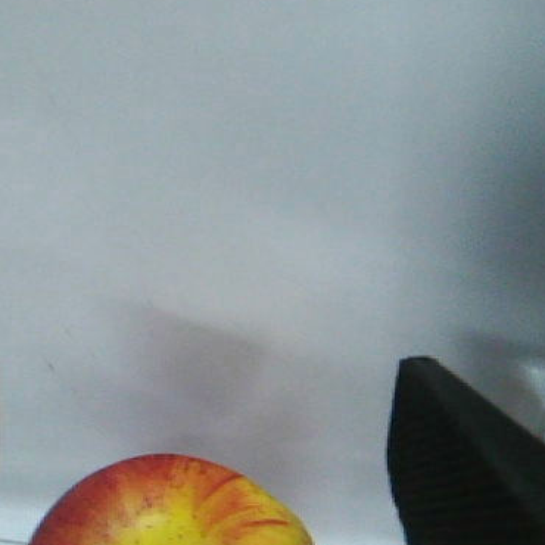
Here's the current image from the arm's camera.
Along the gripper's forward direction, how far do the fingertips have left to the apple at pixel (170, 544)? approx. 30 mm
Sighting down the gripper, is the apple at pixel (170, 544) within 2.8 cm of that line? no
